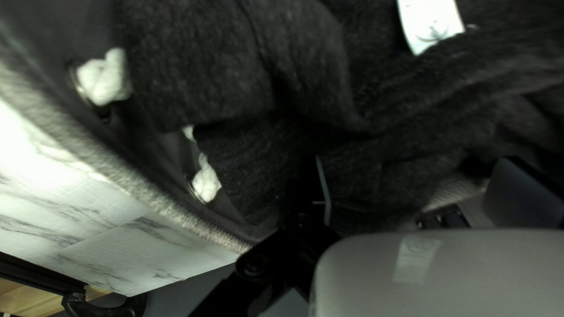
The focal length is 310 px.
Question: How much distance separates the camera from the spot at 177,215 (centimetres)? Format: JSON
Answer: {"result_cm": 14.0}

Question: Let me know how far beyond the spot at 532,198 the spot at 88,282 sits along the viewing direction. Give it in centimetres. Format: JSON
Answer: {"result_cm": 27.1}

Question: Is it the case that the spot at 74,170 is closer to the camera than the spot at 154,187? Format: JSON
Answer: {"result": false}

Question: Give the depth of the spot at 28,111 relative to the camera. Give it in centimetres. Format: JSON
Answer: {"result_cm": 8.5}

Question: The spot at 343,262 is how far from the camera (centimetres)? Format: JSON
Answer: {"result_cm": 7.4}

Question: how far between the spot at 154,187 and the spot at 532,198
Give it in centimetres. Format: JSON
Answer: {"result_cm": 15.1}

